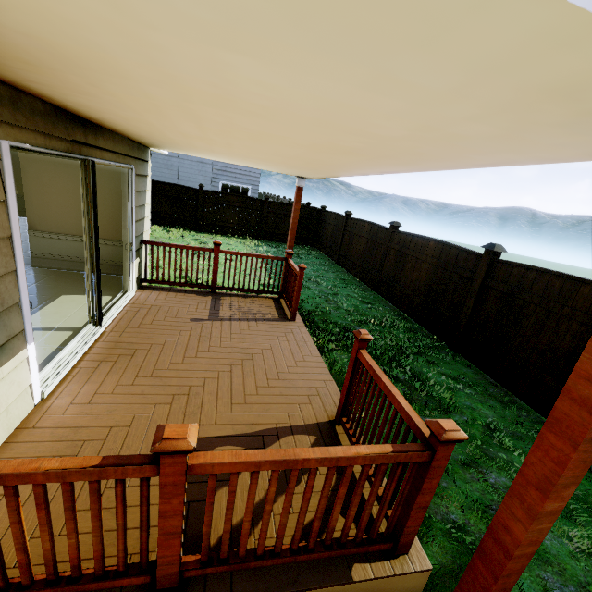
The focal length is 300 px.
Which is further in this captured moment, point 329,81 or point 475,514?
point 475,514

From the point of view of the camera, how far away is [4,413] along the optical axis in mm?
2240

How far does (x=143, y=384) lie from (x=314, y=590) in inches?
91.6

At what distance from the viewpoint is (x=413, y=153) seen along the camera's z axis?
1.89 meters

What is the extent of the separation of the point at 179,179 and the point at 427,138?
19870mm

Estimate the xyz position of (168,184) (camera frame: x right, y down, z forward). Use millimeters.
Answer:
(-5945, -5210, 13836)

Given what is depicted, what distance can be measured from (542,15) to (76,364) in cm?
409

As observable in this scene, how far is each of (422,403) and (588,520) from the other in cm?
182

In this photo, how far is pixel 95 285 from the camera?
3.75 meters

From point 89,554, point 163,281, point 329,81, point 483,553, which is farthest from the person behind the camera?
point 163,281

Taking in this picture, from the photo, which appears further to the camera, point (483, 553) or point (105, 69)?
point (483, 553)

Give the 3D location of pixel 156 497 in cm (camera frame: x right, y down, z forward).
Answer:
(-96, 139, 205)

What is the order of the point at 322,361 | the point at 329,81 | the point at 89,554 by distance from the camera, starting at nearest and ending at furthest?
the point at 329,81, the point at 89,554, the point at 322,361

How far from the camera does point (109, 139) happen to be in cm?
367

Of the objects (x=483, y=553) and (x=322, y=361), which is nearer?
(x=483, y=553)

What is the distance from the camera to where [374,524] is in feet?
6.08

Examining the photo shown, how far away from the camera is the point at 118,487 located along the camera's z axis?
1.34 metres

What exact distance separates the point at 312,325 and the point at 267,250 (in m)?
7.59

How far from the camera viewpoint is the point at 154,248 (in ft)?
33.1

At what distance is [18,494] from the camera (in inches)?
49.7

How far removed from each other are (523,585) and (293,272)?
4.56 m

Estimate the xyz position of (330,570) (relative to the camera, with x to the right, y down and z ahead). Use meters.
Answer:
(0.21, 1.68, 1.82)

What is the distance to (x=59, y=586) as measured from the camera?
4.75ft
